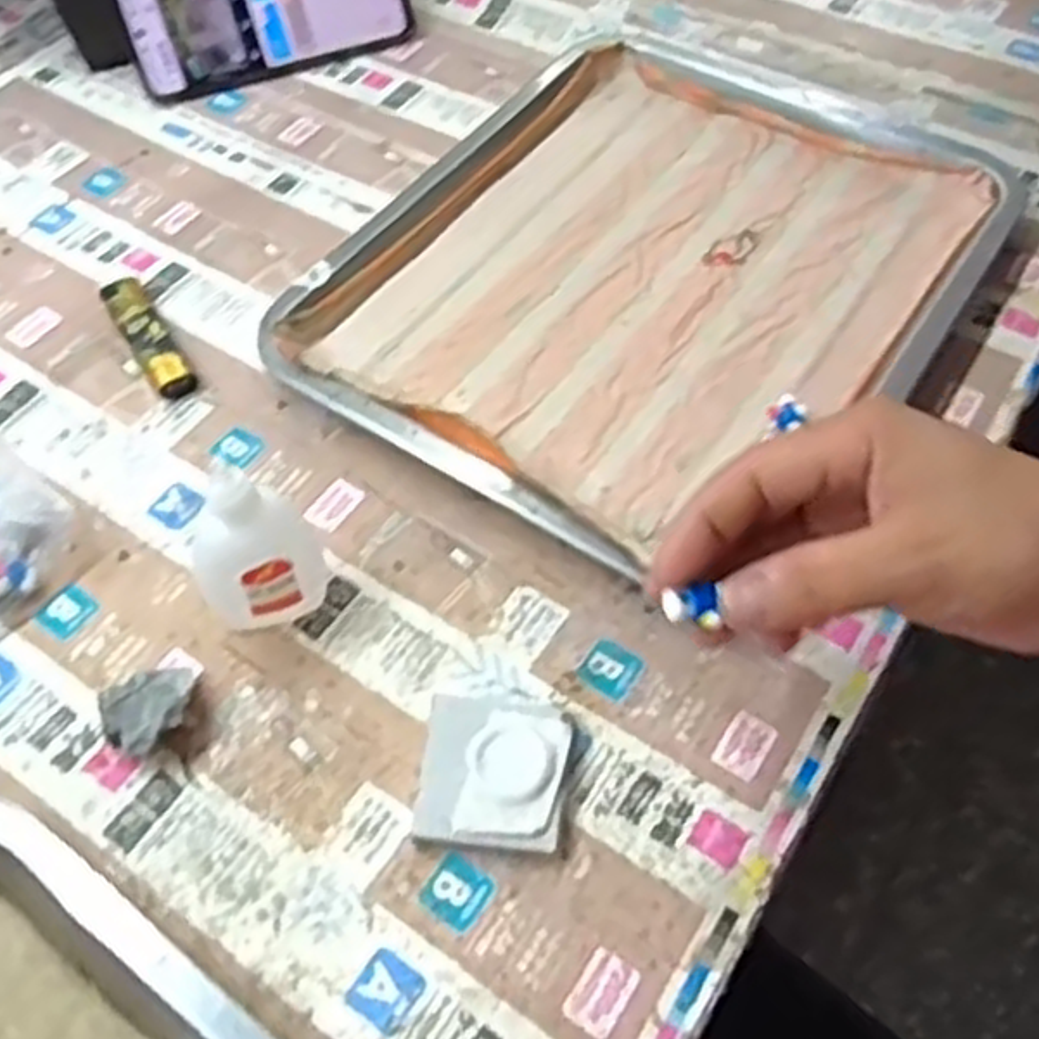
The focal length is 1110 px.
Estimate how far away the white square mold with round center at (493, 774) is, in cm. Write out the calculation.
Edge pixels: (420, 774), (568, 774)
True size ~ 5.1 cm
Apparent size = 568 - 420 = 148 px
Distance = focal length * true size / apparent size = 1110 * 5.1 / 148 = 38.2 cm
